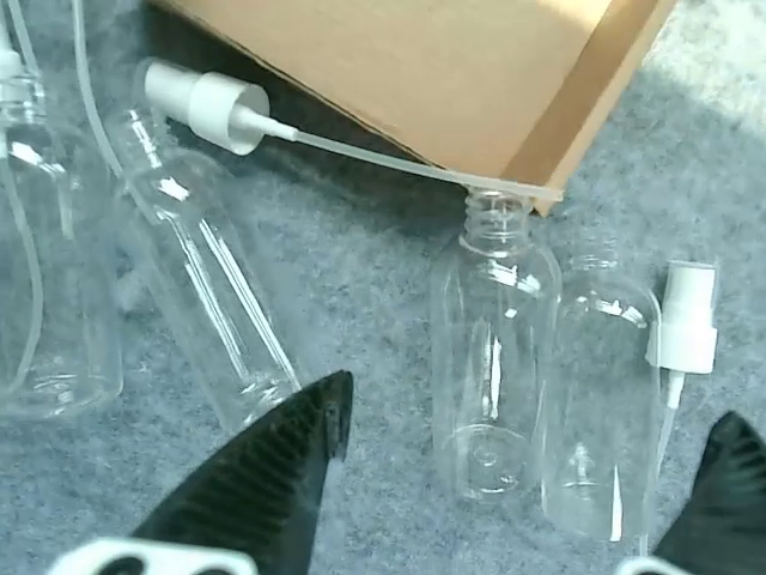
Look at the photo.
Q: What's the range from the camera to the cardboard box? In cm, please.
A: 20.0 cm.
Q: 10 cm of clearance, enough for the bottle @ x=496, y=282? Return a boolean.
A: True
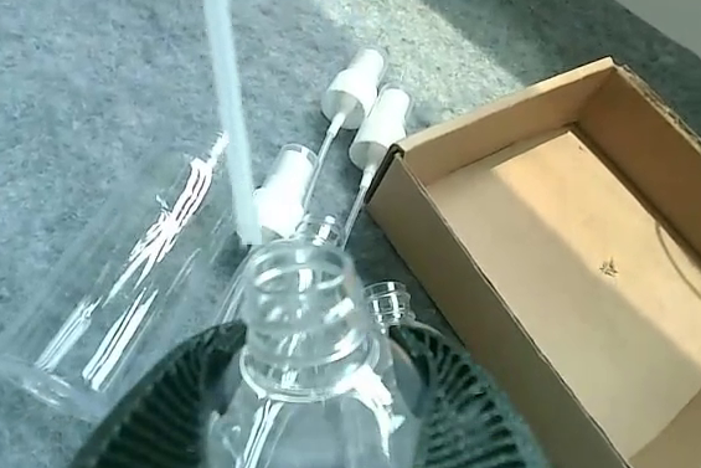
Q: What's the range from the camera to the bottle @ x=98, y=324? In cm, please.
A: 19.3 cm.
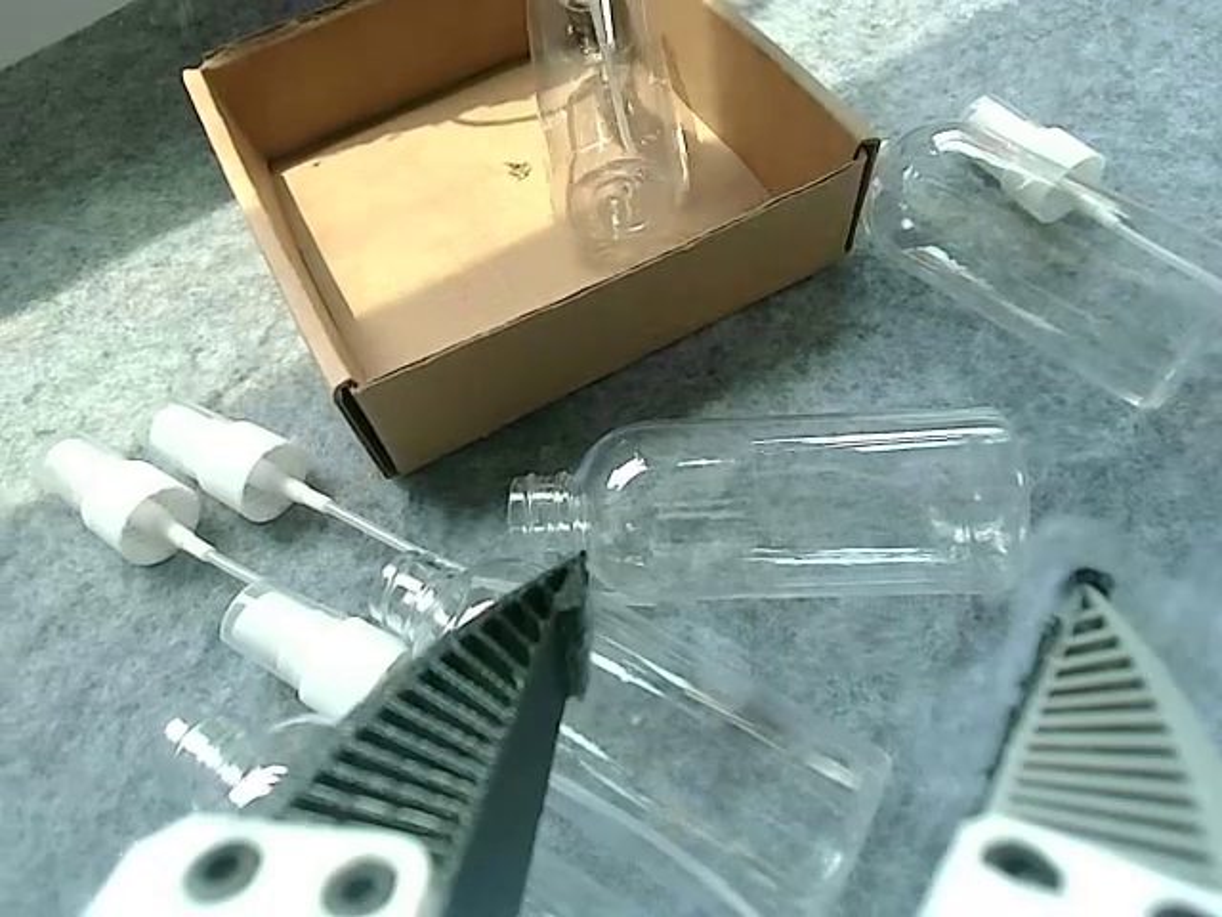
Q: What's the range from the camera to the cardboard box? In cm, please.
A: 31.2 cm.
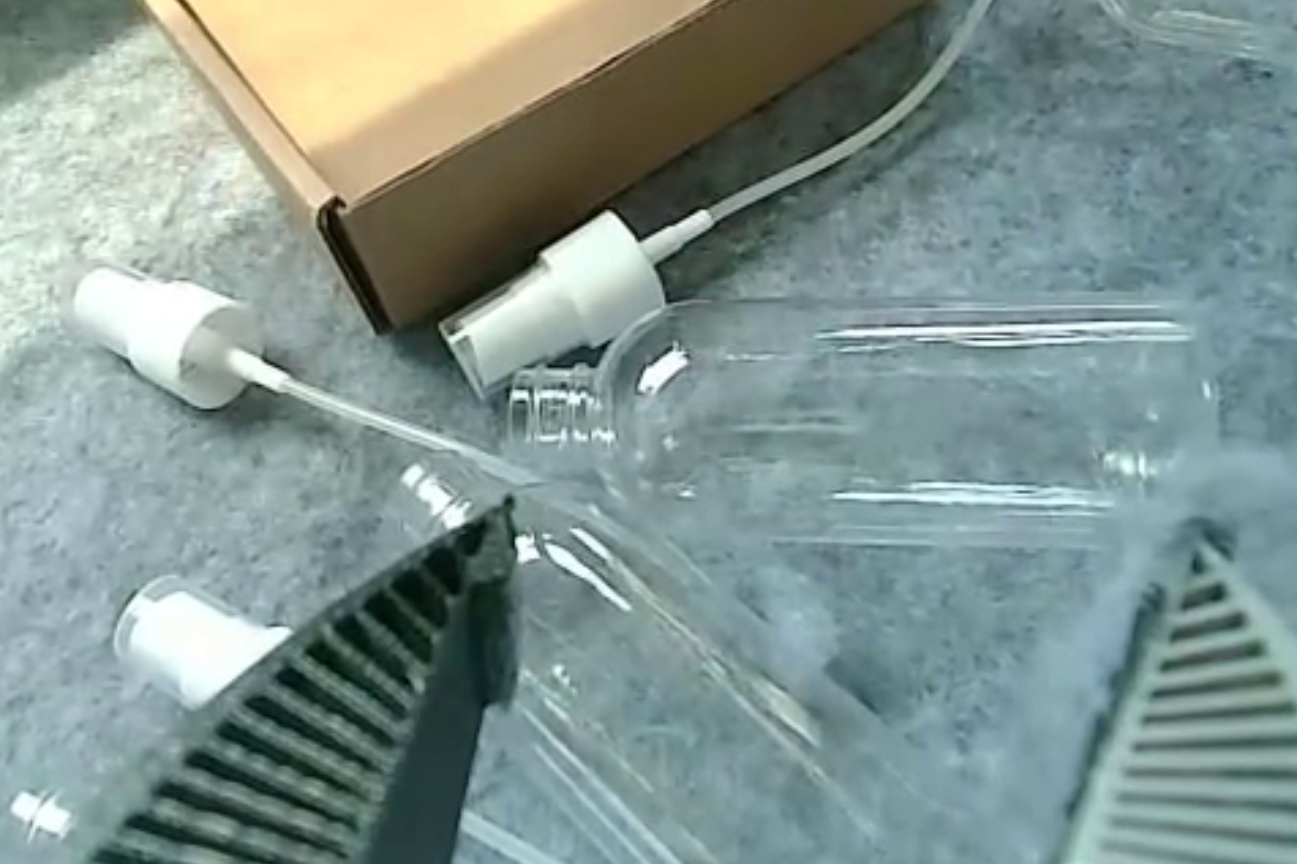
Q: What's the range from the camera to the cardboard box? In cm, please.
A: 30.0 cm.
